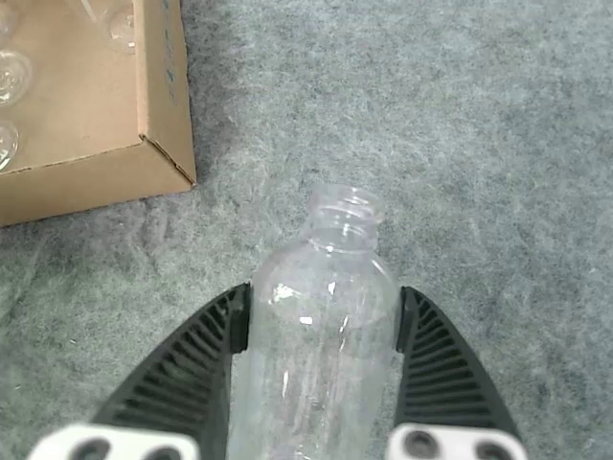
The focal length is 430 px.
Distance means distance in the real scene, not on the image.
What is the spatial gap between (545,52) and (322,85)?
13.2 cm

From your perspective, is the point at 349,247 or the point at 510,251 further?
the point at 510,251

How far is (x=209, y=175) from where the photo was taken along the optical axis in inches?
9.59

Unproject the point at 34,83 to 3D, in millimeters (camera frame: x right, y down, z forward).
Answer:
(-173, -90, 266)

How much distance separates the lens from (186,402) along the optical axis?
0.291 ft

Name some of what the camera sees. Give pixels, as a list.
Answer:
- clear open bottle (331,240)

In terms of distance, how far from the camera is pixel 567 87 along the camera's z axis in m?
0.244

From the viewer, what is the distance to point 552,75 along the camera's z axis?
24.7 cm

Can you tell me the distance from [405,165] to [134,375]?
7.02 inches

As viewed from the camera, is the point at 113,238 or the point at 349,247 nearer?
the point at 349,247

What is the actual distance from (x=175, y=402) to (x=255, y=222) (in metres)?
0.150

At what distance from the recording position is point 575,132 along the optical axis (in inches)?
9.21

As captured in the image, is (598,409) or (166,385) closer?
(166,385)

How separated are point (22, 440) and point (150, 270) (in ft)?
0.320

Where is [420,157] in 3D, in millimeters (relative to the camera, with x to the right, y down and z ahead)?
(56, -39, 233)

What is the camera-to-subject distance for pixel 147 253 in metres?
0.231

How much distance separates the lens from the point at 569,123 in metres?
0.236

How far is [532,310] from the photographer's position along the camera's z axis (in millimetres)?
204
